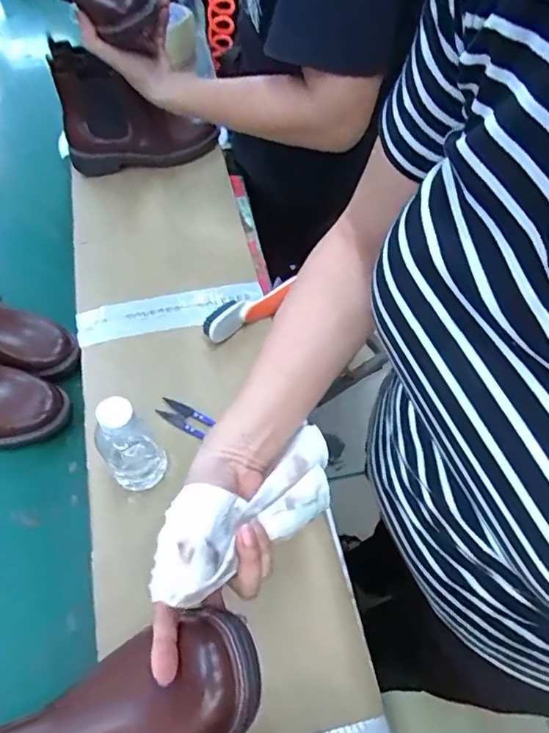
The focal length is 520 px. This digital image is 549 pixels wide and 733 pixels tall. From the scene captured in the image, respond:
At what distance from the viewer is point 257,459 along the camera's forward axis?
40.5 centimetres

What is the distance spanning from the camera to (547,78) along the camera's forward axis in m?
0.202

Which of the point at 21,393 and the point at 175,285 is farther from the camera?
the point at 175,285

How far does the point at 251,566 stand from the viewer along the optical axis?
359 mm

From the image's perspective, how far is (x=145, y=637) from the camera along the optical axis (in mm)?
388

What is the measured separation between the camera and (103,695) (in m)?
0.363

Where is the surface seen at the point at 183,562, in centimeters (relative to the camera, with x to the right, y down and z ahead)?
(-5.9, 12.7, 33.5)

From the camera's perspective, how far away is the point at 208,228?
815 mm

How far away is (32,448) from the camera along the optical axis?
2.004ft

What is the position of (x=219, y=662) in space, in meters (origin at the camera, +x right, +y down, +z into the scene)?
(-0.035, 0.187, 0.327)

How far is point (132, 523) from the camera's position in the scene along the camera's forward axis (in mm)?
552

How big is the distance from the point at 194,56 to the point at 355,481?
101.5 centimetres

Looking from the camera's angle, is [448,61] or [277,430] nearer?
[448,61]

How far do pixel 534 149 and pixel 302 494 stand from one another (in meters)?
0.273

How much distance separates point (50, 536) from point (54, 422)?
0.127m

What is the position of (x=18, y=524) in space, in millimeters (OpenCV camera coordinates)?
(-282, 173, 570)

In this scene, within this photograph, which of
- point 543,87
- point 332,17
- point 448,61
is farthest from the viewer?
point 332,17

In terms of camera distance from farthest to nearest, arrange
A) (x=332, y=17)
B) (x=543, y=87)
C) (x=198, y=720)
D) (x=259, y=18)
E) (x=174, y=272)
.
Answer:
(x=174, y=272), (x=259, y=18), (x=332, y=17), (x=198, y=720), (x=543, y=87)

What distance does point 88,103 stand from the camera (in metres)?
0.728

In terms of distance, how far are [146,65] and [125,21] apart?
6.9 cm

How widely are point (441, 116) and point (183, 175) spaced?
618 millimetres

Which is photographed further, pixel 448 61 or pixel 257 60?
pixel 257 60

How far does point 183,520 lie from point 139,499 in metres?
0.226
